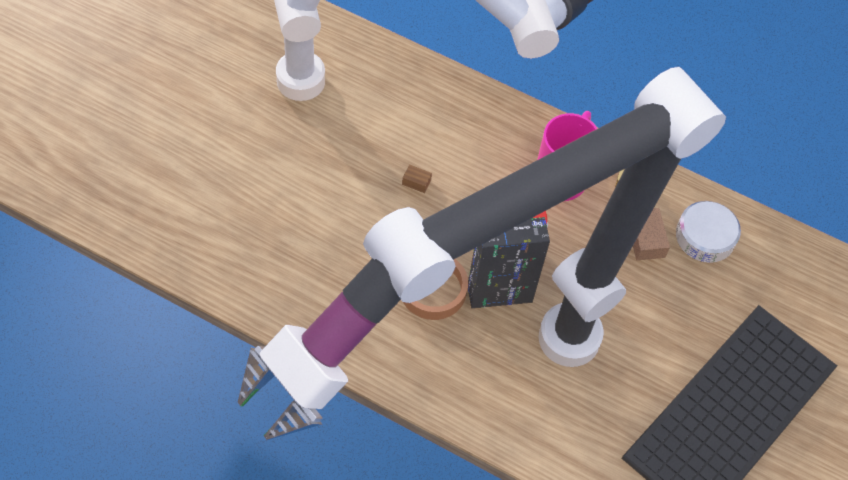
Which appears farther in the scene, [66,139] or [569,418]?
[66,139]

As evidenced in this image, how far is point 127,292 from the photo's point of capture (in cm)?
272.8

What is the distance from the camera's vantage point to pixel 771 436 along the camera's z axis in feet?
5.268

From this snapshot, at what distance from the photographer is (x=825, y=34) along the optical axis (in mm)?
3201

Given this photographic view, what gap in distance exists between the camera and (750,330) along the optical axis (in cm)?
167.7

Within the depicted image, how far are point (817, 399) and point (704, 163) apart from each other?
1.395m

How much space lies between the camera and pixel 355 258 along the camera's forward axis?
5.637 ft

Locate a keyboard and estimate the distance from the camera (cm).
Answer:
(733, 405), 162.1 cm

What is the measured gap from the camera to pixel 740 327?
5.517 ft

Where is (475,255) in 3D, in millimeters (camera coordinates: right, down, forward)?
(66, 20, 1609)

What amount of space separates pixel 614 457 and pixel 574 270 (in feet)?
0.857

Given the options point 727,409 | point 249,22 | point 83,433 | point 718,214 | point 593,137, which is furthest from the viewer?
point 83,433

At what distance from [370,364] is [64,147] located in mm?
551

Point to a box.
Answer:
(652,239)

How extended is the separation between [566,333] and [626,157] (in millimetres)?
429

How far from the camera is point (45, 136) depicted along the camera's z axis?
179.0 cm

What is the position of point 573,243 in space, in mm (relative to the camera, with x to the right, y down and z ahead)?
(209, 5, 1749)

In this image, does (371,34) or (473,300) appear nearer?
(473,300)

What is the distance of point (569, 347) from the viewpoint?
1630mm
